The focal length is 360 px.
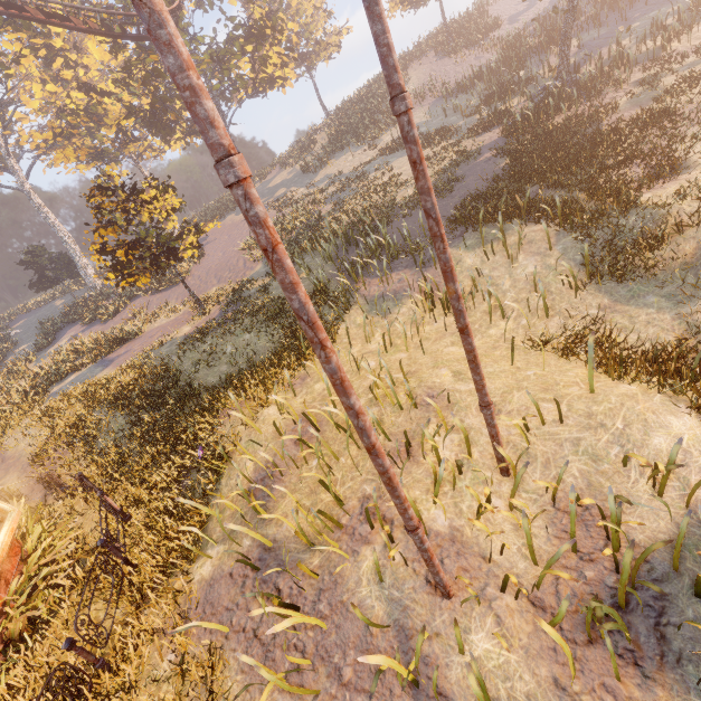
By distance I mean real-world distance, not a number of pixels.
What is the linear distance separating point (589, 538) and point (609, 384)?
2964 mm

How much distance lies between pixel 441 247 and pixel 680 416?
184 inches

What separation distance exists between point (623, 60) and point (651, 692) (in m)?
24.6

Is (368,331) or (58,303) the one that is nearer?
(368,331)

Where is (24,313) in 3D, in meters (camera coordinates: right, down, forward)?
(-40.85, -4.63, 44.71)

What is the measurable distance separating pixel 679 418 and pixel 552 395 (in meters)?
1.77

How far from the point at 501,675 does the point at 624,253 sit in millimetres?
9575

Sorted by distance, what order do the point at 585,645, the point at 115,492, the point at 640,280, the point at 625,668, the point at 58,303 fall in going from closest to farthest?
1. the point at 625,668
2. the point at 585,645
3. the point at 640,280
4. the point at 115,492
5. the point at 58,303

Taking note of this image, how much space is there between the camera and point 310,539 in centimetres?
625

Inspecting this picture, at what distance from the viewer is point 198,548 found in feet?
24.6

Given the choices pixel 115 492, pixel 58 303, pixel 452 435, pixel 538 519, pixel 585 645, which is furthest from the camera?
pixel 58 303

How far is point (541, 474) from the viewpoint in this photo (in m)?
5.77

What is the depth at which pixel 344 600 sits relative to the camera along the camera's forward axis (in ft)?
16.8

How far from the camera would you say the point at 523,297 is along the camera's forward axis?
10.3 metres

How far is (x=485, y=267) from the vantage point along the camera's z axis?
1156 centimetres

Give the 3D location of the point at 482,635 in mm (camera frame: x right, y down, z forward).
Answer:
(1634, 3526, 4445)

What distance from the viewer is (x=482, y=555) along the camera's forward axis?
5.10 m

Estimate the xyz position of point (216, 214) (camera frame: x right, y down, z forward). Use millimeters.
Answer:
(-14845, -15118, 39533)

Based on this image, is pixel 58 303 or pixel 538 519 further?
pixel 58 303

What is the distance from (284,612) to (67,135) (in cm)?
4569

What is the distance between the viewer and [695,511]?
464cm

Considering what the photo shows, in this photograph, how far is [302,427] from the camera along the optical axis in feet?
28.8

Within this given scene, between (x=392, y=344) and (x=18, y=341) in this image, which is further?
(x=18, y=341)
